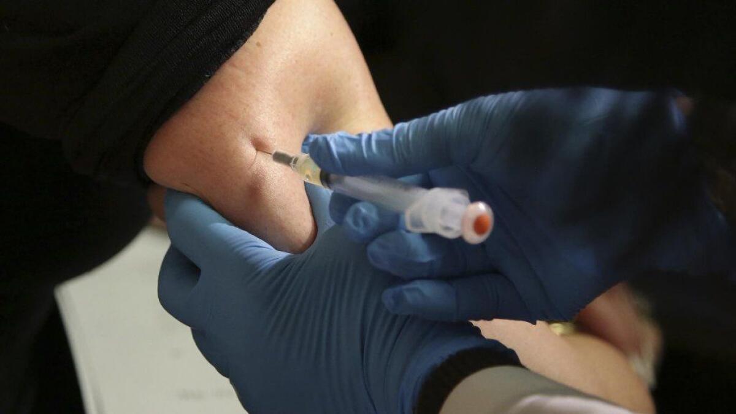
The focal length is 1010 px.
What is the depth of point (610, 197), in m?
0.382
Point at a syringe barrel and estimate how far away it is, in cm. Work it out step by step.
Location: (376, 190)
Edge pixels: (322, 180), (420, 197)
Apparent size = √((420 - 322)² + (197 - 180)²) = 99 px
Actual size ≈ 4.3 cm
Depth = focal length · actual size / apparent size = 1010 · 4.3 / 99 = 43.9 cm
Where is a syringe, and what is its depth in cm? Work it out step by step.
Location: (403, 200)
Edge pixels: (271, 156), (492, 228)
Apparent size = √((492 - 271)² + (228 - 156)²) = 232 px
Actual size ≈ 9.5 cm
Depth = focal length · actual size / apparent size = 1010 · 9.5 / 232 = 41.4 cm
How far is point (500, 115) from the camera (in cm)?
41.9
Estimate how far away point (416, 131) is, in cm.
43.9
